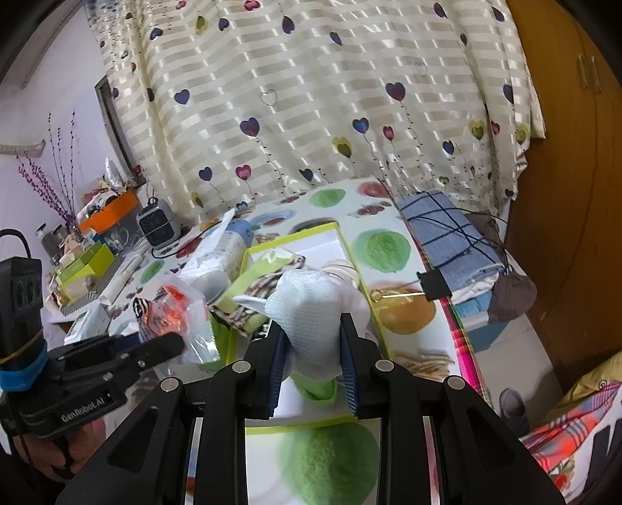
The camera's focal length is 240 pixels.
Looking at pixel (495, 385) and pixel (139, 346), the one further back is pixel (495, 385).
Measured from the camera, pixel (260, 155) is 69.3cm away.
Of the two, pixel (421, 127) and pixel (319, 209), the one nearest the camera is pixel (319, 209).
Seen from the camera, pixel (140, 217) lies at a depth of 56.5cm.
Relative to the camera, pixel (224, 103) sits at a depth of 57.7cm.
